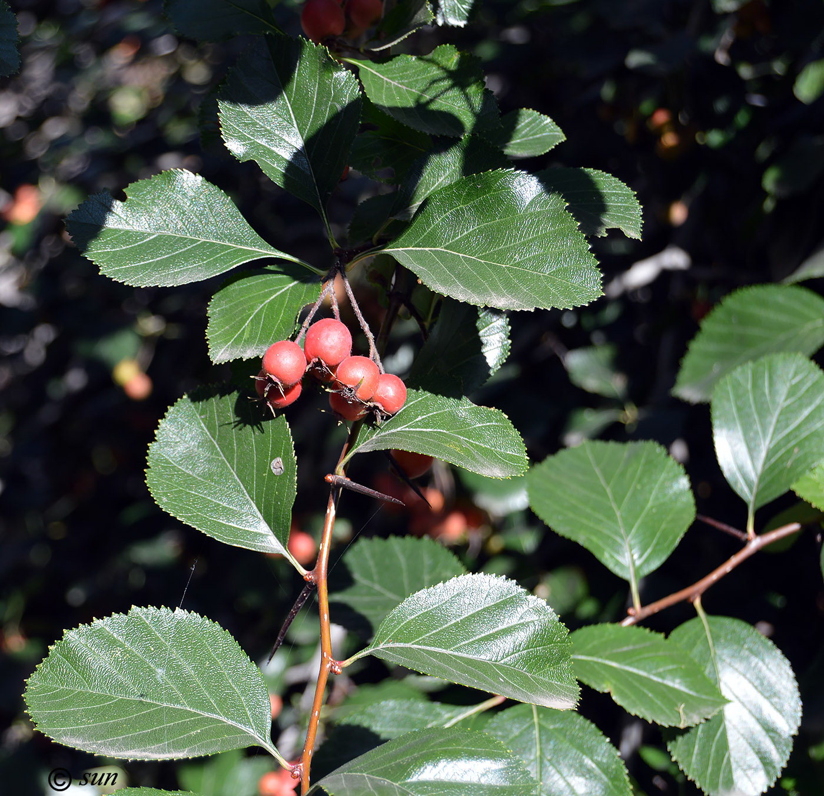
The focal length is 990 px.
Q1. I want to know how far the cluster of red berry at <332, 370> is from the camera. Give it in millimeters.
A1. 239 mm

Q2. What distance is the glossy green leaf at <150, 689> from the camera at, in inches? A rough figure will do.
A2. 9 in

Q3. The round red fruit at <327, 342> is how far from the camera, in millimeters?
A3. 232 mm

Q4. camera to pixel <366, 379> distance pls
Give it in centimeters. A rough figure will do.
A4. 23 cm

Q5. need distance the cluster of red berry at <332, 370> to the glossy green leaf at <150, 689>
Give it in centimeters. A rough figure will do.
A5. 8 cm

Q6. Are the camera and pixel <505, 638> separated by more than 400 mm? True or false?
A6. false

